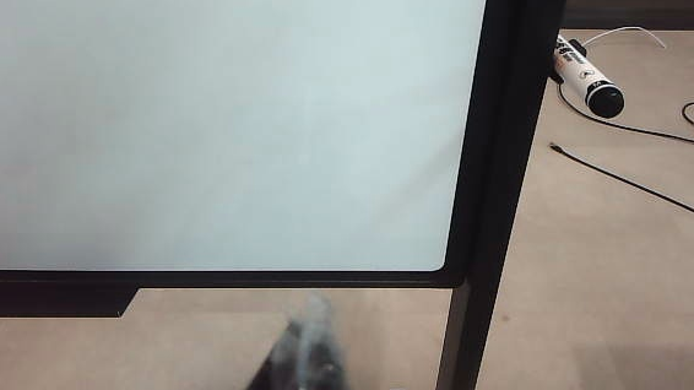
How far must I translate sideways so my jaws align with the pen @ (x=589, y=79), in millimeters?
right: 114
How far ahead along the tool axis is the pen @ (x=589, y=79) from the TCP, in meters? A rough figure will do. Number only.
0.17
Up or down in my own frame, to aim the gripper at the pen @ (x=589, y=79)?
down
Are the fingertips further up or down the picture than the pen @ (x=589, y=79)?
down
